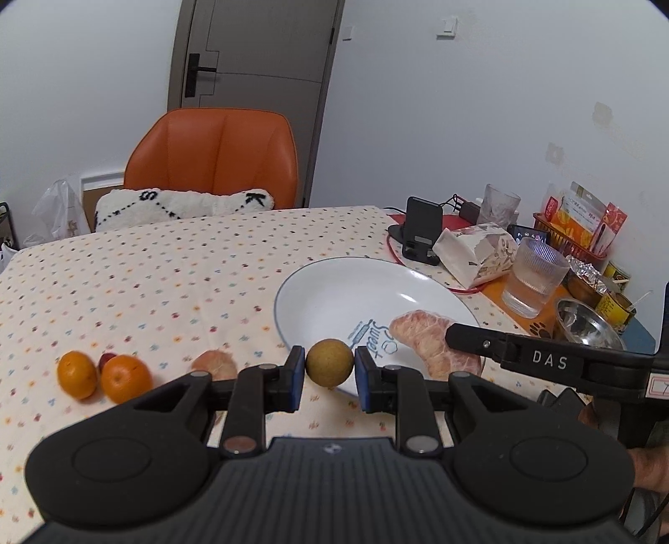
Camera distance of point (x=228, y=118) in mm? No need to be exact. Answer: About 729 millimeters.
Report the depth value at the white plate at (x=335, y=293). (in mm) No need to be exact. Answer: Depth: 342 millimeters.
What distance is the round brownish fruit at (x=330, y=362) from the camera at in mm? No need to be exact. Answer: Roughly 142 millimeters.
Estimate the camera's range to the dotted tablecloth at (x=167, y=272). (in mm) No need to be exact. Answer: 346 millimeters.
What is the depth value of point (x=126, y=134) in mm? No need to be exact. Answer: 1195 millimeters or so.
quick q: point (x=303, y=175) under 1000 millimeters from the cam? Answer yes or no. Answer: No
Give an estimate of the distance between point (x=406, y=70) and the dotted tablecloth at (x=167, y=272). (in mm) No need to be exact. Answer: Roughly 1235 millimeters in a straight line.
